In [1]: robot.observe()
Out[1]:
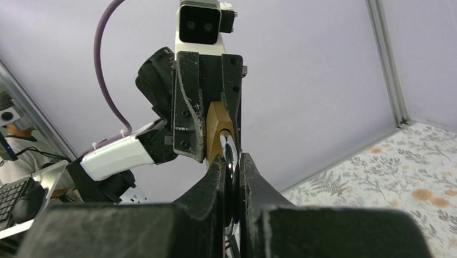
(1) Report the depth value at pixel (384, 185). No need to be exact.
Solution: 66 cm
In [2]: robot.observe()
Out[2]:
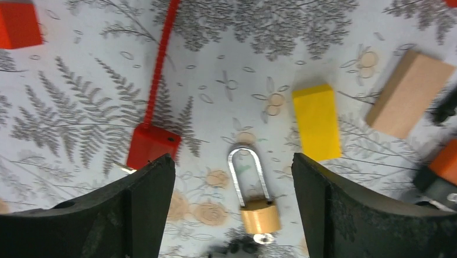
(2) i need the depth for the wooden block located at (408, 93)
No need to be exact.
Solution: 15 cm
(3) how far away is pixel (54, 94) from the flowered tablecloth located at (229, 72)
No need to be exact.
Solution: 13 cm
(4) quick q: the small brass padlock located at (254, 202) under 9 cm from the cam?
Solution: no
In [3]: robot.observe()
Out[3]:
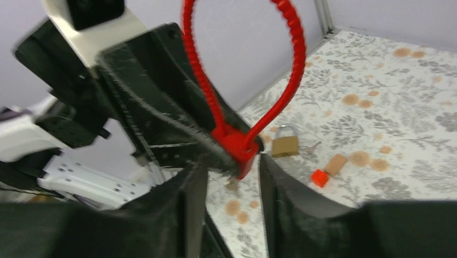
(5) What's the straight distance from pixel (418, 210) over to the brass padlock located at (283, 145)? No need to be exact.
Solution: 61 cm
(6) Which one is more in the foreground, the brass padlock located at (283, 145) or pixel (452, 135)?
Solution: pixel (452, 135)
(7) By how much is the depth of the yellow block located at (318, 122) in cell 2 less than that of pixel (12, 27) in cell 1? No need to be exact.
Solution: 48 cm
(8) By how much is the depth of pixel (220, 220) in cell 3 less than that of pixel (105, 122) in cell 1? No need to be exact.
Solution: 15 cm
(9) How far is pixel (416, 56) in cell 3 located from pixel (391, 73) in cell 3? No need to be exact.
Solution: 8 cm
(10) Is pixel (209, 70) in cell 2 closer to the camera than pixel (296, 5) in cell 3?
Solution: yes
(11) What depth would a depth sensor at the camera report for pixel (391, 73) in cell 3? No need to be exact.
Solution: 64 cm
